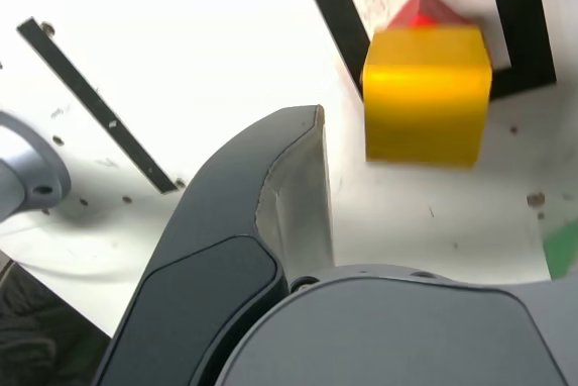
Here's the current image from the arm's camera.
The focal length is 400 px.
Which is farther out, the red cube at (422,10) or the green cube at (565,242)?
Answer: The green cube.
Planning a pinch grasp on the yellow cube at (427,105): how wide is it?
Answer: 3.9 cm.
From where this photo was taken, how far away is the yellow cube at (427,105)?
Answer: 12.8 cm.
